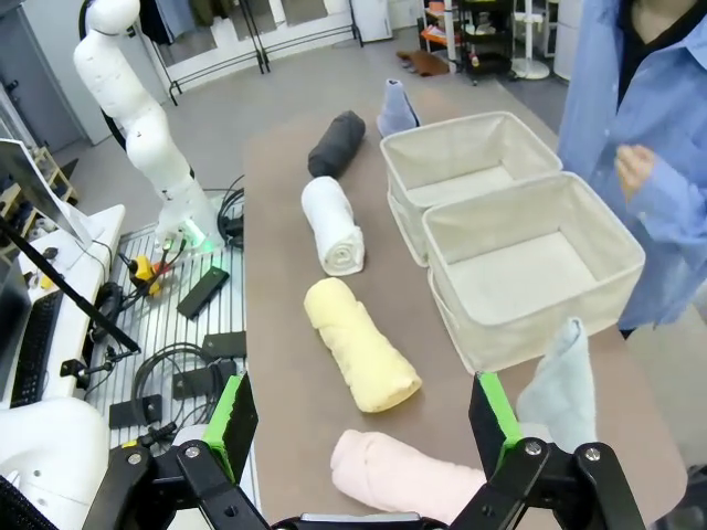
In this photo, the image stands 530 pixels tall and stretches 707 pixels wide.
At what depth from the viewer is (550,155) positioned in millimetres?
637

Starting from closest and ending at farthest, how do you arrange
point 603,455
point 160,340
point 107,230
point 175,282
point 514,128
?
1. point 603,455
2. point 514,128
3. point 160,340
4. point 175,282
5. point 107,230

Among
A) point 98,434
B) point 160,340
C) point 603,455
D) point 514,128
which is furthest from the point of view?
point 160,340

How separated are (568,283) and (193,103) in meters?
4.045

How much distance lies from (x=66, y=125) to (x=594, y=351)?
5.031 meters

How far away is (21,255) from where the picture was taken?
116.4 centimetres

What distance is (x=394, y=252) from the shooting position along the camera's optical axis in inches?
28.98

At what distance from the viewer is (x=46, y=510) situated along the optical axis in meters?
0.279

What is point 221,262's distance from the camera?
1.014 m

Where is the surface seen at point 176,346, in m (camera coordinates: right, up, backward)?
(-0.418, -0.166, -0.865)

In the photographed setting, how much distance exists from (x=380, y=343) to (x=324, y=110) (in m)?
2.721

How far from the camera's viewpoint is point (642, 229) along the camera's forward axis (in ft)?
1.851

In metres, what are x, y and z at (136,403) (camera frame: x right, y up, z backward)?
(-0.483, -0.284, -0.765)

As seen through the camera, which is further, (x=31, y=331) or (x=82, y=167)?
(x=82, y=167)

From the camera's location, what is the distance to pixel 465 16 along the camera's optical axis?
2.545 m

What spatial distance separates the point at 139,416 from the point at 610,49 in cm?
112.8

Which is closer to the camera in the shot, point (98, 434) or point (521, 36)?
point (98, 434)

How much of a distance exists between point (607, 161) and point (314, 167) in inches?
23.68

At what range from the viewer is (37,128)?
3337 millimetres

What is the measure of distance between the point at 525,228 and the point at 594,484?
64.8cm

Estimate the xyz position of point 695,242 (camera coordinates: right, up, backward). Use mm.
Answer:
(480, 46, -419)

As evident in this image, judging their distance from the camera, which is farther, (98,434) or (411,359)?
(411,359)

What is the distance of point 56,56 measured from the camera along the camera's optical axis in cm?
283.6
